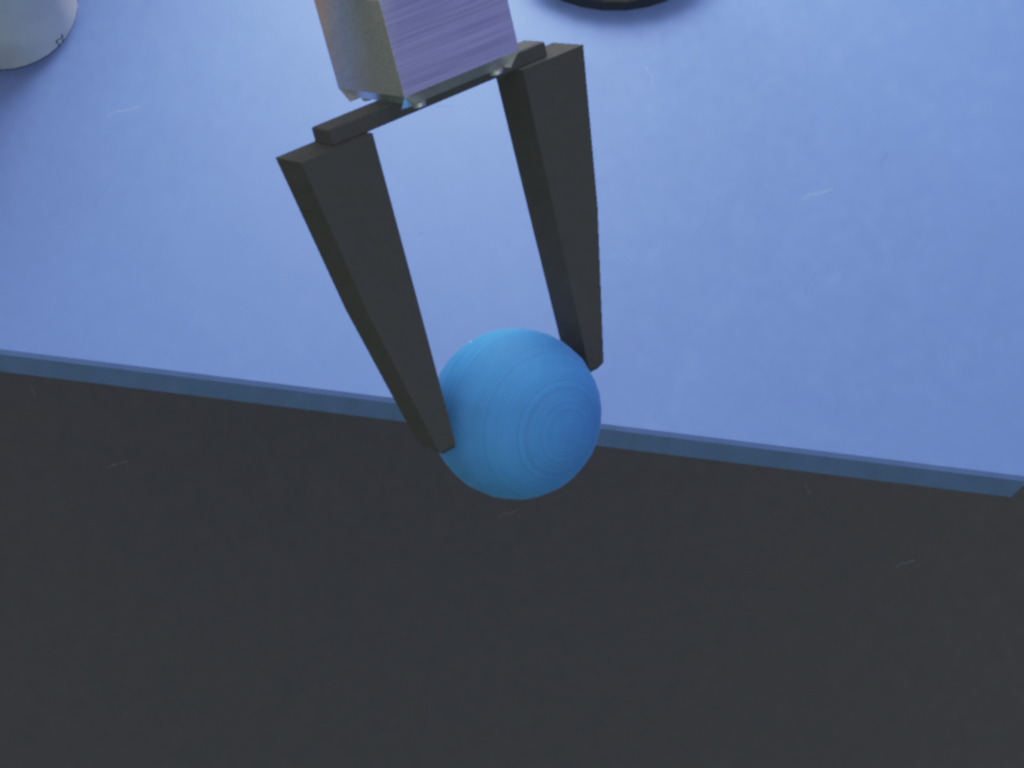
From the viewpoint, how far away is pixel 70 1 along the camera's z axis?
82.7cm

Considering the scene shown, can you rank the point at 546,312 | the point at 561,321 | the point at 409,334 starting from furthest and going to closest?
the point at 546,312, the point at 561,321, the point at 409,334

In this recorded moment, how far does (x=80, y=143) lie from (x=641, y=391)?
12.43 inches

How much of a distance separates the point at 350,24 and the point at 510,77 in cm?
7.0

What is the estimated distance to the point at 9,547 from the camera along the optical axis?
55.92 inches

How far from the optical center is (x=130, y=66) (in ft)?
2.734

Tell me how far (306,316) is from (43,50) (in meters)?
0.203

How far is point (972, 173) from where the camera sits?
0.819 meters

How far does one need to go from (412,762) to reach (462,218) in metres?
0.692

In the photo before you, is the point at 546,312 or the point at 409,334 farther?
the point at 546,312

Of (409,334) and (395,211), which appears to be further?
(395,211)

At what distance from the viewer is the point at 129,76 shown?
831 mm

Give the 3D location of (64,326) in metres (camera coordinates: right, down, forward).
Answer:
(-0.220, -0.028, 0.781)

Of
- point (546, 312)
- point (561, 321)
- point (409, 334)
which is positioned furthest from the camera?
point (546, 312)

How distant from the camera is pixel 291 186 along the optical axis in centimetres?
54.5

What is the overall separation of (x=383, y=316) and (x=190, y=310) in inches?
9.93

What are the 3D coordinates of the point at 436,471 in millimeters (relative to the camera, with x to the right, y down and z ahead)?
(-69, 80, 1452)

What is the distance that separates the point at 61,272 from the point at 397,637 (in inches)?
26.73

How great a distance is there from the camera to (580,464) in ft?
1.987

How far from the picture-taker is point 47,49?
2.710ft

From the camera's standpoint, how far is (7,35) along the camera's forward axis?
80.0 centimetres

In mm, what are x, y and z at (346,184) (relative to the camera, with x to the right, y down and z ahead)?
(-56, -68, 540)
